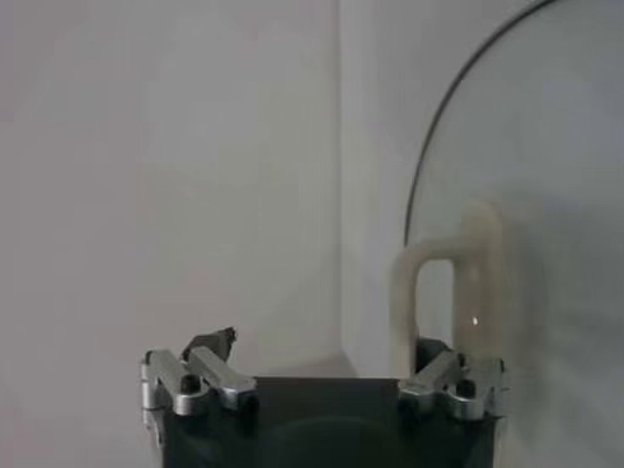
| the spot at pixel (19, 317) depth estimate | 0.535 meters |
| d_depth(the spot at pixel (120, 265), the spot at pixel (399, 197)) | 0.186 meters |
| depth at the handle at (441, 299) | 0.295 meters |
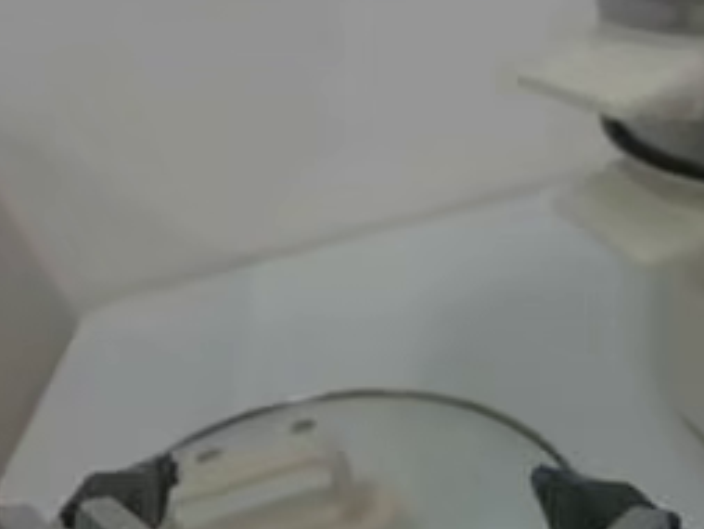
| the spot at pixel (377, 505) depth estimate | 0.397 meters |
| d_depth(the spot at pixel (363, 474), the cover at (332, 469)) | 0.091 meters |
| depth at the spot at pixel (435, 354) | 0.559 meters |
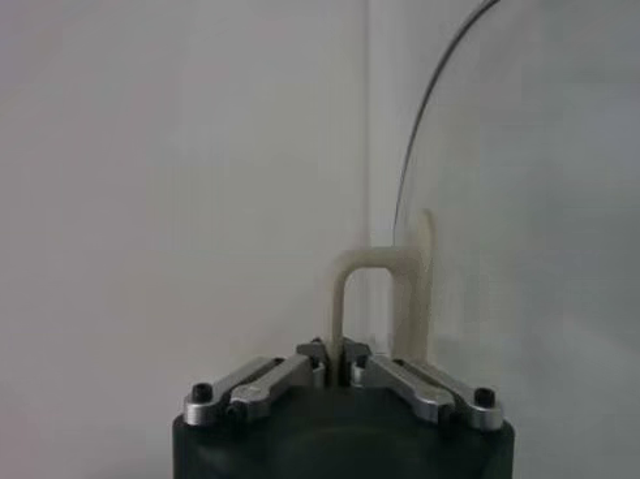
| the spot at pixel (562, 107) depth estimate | 0.211 meters |
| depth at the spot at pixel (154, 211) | 0.550 meters |
